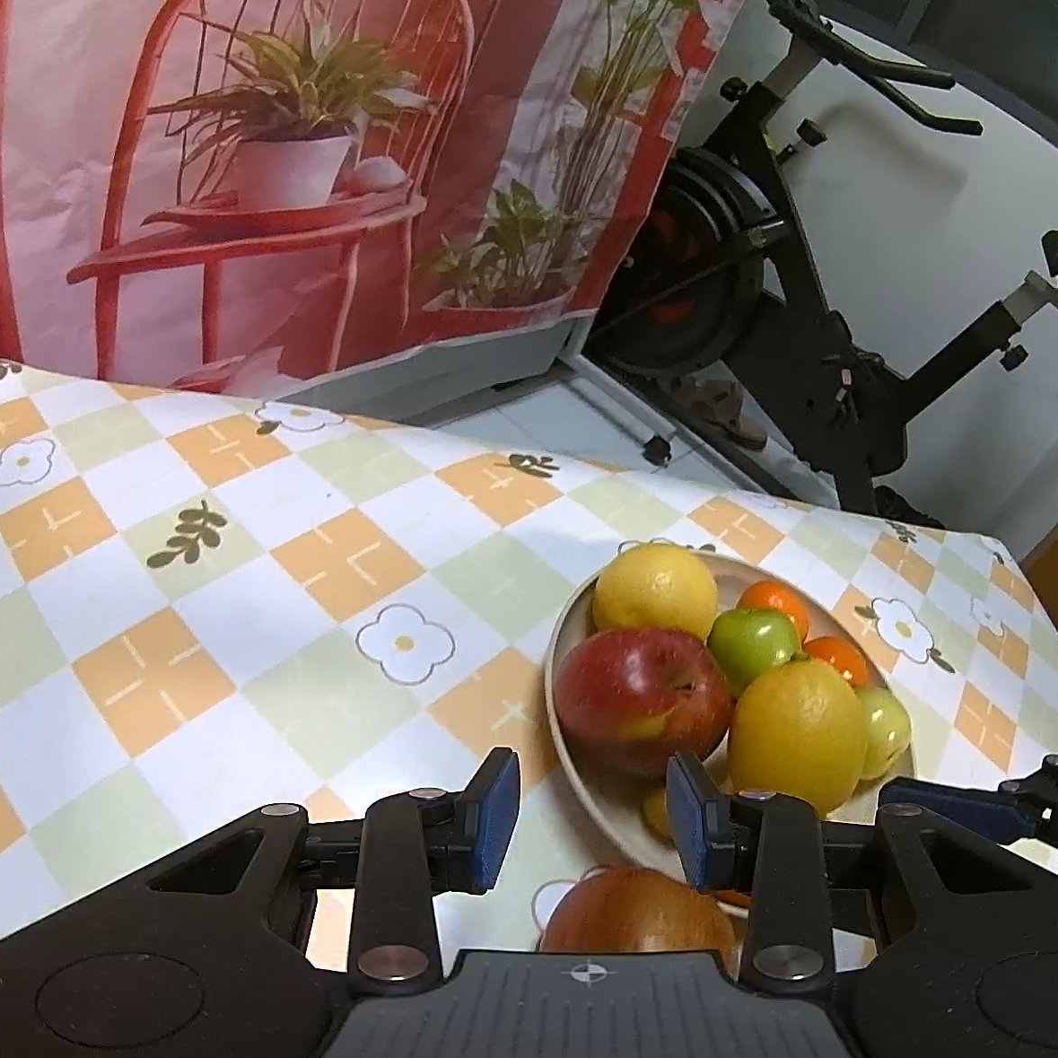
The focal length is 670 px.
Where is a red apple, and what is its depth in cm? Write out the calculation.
Pixel: (636, 695)
Edges: (555, 702), (730, 702)
Apparent span = 730 - 555 = 175 px
True span ~ 6.7 cm
Distance = focal length * true span / apparent span = 670 * 6.7 / 175 = 25.7 cm
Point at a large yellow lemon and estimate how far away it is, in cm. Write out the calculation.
Pixel: (656, 585)
Edges: (595, 583), (717, 595)
Apparent span = sqrt((717 - 595)**2 + (595 - 583)**2) = 123 px
True span ~ 5.4 cm
Distance = focal length * true span / apparent span = 670 * 5.4 / 123 = 29.4 cm
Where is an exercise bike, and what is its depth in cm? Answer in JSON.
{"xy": [686, 301], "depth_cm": 119.5}
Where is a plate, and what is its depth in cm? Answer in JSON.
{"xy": [611, 800], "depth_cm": 25.6}
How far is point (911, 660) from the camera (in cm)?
40.0
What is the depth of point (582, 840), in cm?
25.4
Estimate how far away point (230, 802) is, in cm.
21.2
